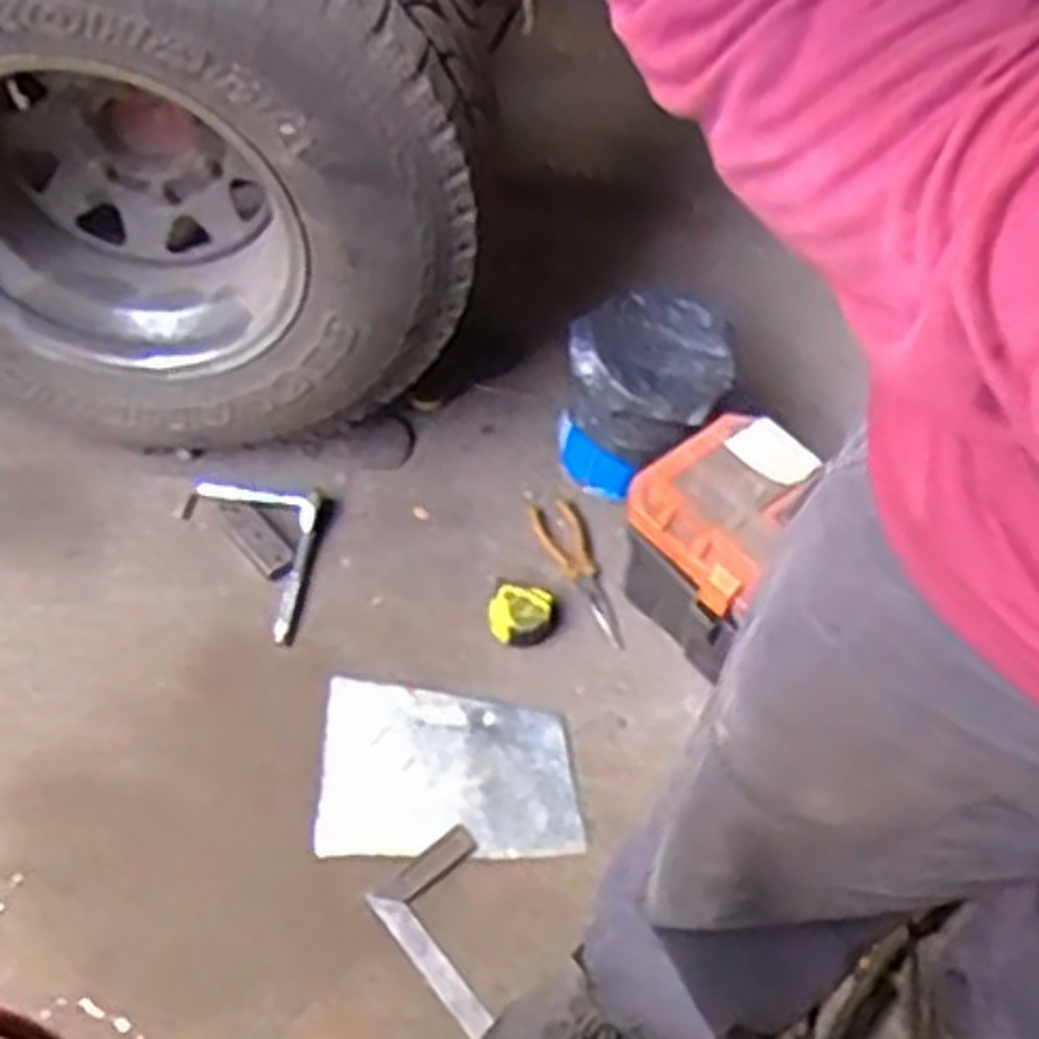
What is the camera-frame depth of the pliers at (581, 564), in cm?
145.0
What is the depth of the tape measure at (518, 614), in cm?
139.1
